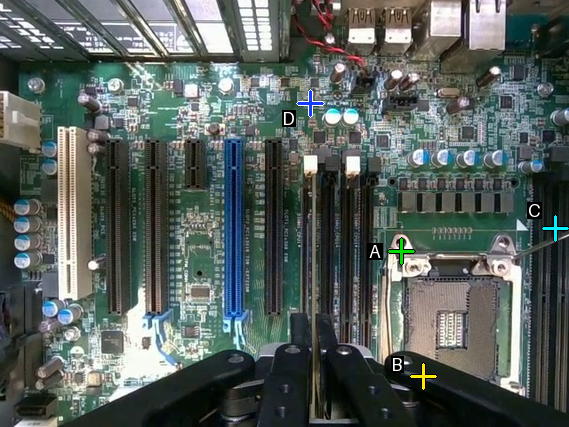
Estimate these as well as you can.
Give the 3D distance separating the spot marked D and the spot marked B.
Roughly 14.1 cm

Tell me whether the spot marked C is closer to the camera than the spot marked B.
No

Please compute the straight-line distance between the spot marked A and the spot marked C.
Roughly 8.4 cm

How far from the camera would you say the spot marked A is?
Roughly 18.6 cm

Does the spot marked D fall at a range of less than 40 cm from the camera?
Yes

